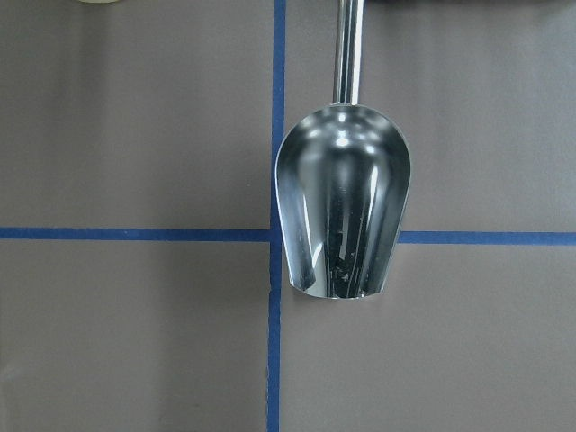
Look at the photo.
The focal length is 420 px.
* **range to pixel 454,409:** 0.324 m
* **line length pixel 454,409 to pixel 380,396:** 0.057 m
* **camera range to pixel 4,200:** 0.359 m
